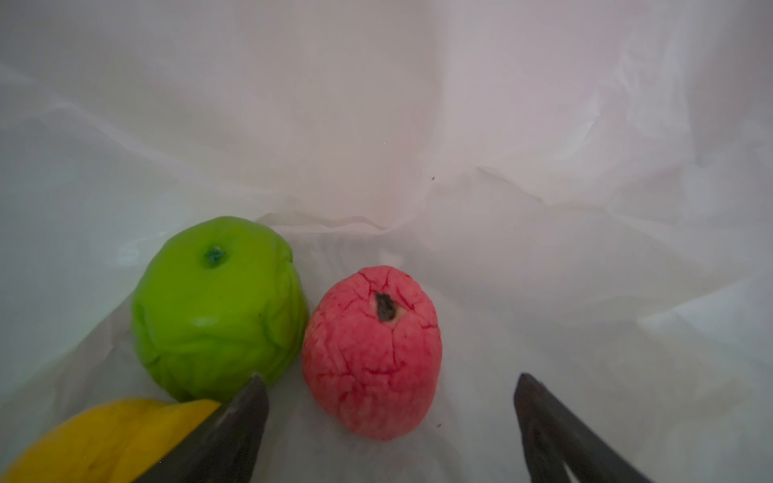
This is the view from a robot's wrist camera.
remaining end effector advance to the bumpy green fruit located at (217,305) ... 2.7 cm.
remaining end effector advance to the red fruit located at (371,355) ... 1.2 cm.
fingertip aim correction toward the red fruit located at (371,355) ... Left 0.5 cm, up 0.2 cm.
the bumpy green fruit located at (217,305) left or right of hand ... Left.
